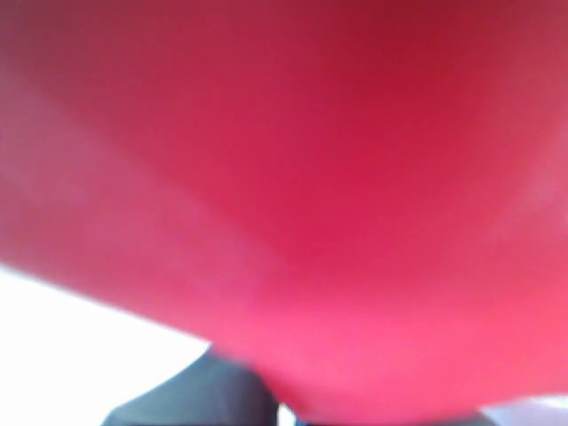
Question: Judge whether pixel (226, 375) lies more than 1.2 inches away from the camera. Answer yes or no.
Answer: yes

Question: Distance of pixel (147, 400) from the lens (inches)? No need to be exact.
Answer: The depth is 2 inches.

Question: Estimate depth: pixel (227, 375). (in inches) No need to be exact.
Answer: Somewhere near 3 inches.

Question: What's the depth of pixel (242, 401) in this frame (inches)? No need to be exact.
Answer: 2 inches or so.

